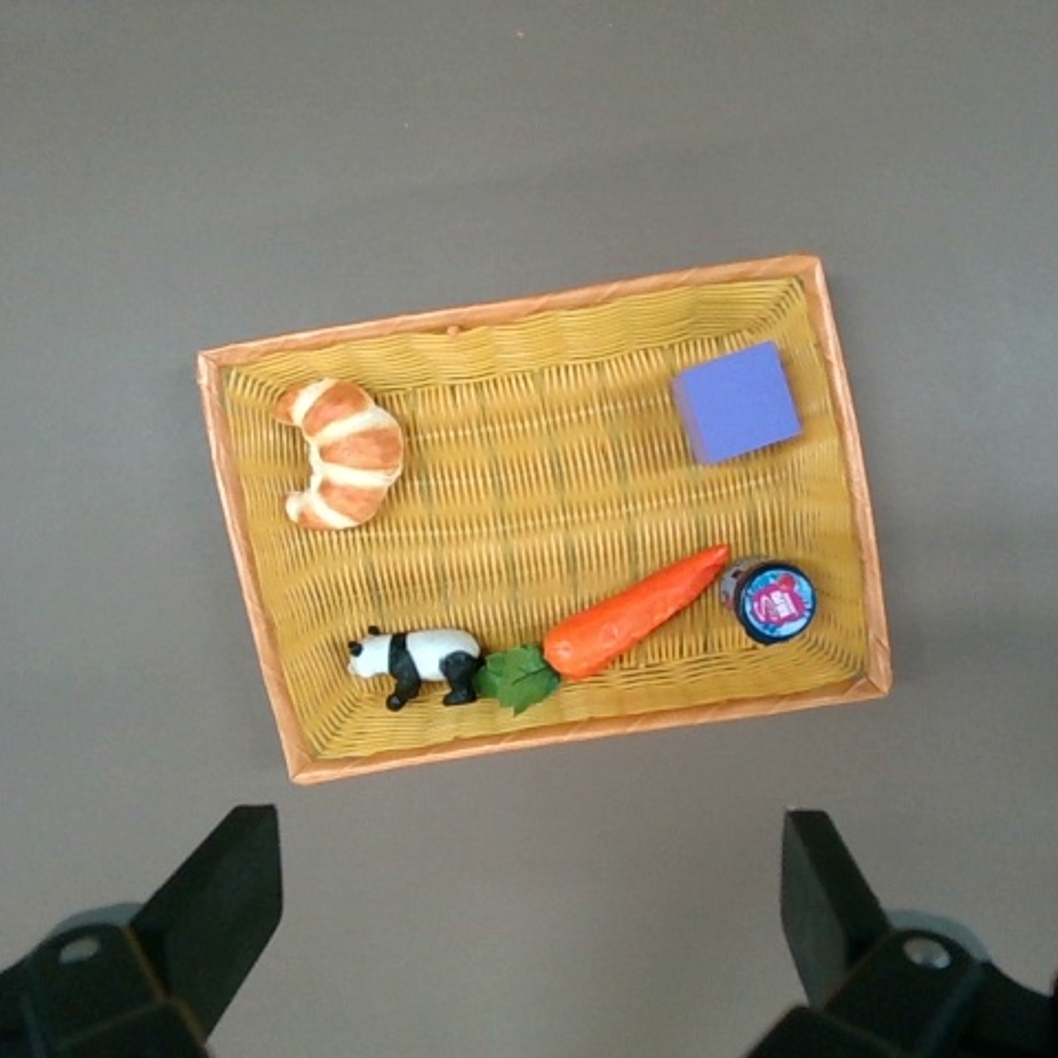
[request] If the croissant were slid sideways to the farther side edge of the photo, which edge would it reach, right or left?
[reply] Right.
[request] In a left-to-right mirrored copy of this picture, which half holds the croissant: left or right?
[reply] Right.
